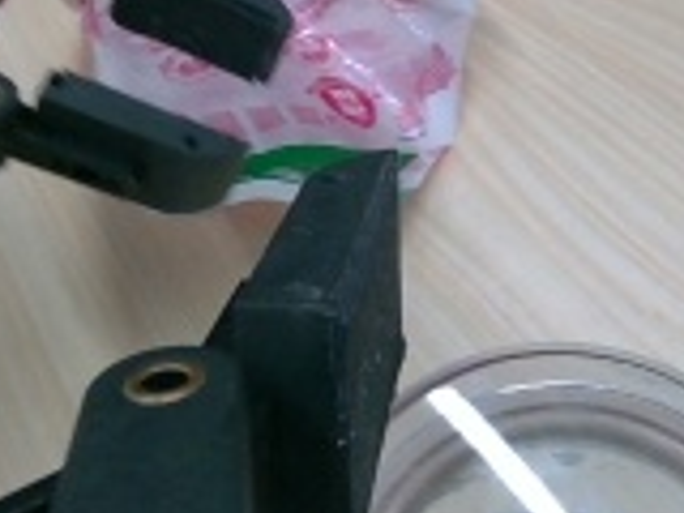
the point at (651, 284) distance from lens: 0.277 m
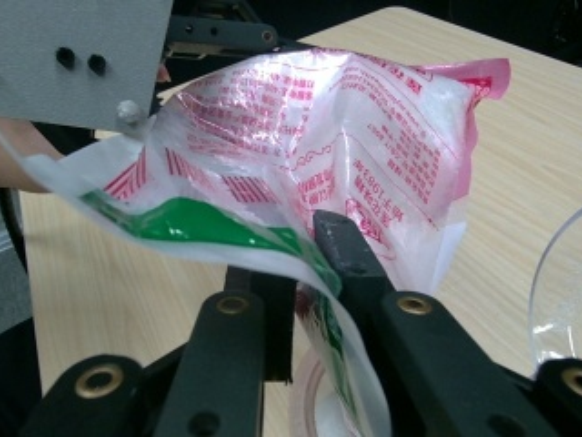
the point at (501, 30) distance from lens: 1.412 m
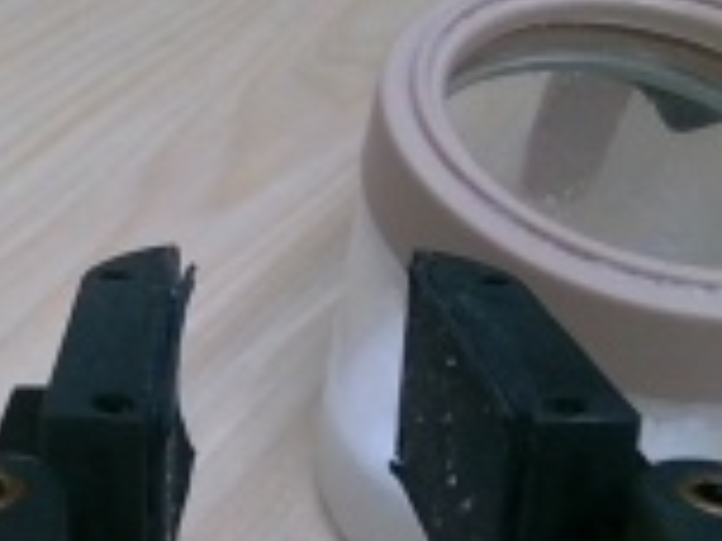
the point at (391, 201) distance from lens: 0.150 m
